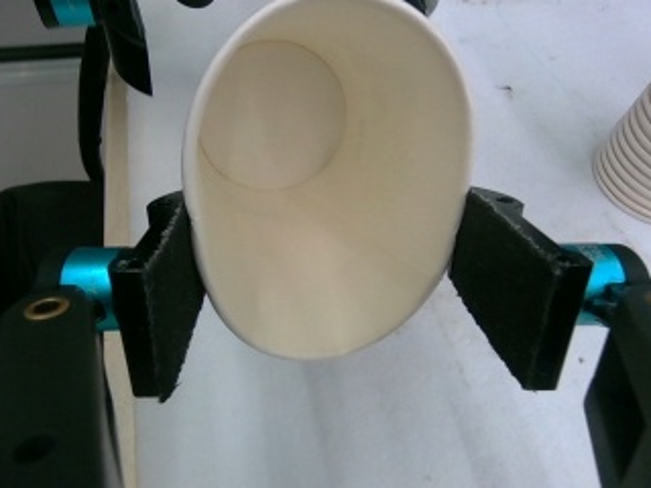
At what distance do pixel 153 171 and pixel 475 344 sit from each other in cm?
19.6

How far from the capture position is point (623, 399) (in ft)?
0.227

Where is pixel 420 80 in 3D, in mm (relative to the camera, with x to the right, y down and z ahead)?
(21, -37, 101)

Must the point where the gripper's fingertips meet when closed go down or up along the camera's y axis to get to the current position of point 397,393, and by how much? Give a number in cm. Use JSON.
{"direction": "down", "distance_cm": 5.8}

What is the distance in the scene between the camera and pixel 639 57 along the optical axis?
1.146 feet

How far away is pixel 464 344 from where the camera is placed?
0.683 ft

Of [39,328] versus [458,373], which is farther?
[458,373]

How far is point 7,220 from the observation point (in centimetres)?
33.6

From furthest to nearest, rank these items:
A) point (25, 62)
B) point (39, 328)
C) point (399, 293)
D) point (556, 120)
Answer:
point (25, 62) > point (556, 120) > point (399, 293) > point (39, 328)

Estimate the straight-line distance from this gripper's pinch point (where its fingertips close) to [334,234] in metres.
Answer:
0.024

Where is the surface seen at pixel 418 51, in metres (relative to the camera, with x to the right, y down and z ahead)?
(0.019, -0.041, 0.095)

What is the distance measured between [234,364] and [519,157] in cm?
21.0

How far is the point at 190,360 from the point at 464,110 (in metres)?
0.154

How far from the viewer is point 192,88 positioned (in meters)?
0.296

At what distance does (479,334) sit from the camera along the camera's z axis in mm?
211

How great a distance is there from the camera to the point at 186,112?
0.282 m

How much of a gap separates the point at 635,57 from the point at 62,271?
1.372ft

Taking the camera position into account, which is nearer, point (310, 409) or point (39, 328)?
point (39, 328)

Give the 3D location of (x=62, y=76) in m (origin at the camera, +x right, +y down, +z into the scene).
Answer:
(-0.780, -0.498, 1.250)

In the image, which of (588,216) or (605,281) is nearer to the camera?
(605,281)

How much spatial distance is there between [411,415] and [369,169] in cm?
11.1

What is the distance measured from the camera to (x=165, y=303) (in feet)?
0.249

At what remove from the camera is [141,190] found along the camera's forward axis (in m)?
0.245

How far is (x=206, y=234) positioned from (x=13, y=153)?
1282 mm

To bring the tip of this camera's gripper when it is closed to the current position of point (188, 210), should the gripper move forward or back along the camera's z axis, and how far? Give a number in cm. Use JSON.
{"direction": "back", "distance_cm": 2.7}

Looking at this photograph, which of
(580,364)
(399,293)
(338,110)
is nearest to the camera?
(399,293)

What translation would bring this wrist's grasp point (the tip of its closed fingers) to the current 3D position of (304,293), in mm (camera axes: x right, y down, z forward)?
(-6, 6, 2)
